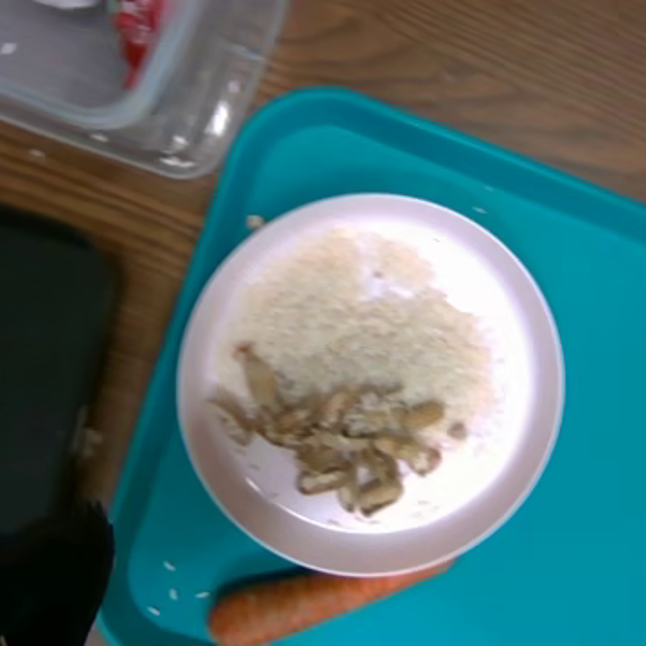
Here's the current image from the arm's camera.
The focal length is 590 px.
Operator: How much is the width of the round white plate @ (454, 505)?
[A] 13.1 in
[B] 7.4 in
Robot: [B]
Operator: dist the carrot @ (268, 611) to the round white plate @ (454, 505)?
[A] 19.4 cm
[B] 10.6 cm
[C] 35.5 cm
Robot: [B]
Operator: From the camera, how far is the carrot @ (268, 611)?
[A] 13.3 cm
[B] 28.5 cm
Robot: [B]
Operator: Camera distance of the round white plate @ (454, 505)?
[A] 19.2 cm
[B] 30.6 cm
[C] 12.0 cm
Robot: [B]
